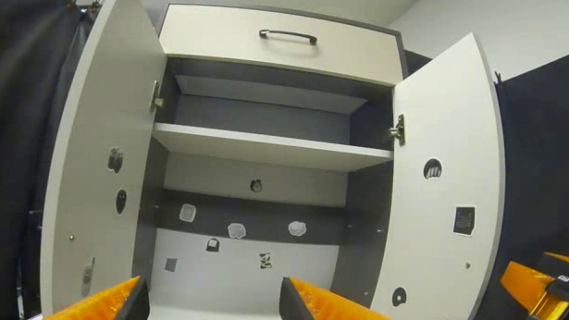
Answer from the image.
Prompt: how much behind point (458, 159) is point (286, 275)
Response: 35.1 cm.

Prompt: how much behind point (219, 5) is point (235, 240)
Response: 17.8 cm.

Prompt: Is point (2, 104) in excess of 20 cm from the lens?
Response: yes

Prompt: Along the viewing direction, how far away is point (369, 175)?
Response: Looks like 66.0 cm.

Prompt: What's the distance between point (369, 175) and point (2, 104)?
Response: Roughly 93.0 cm.

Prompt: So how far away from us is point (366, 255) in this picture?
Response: 58.9 cm or so.

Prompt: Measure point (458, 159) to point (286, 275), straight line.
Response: I get 53.9 cm.

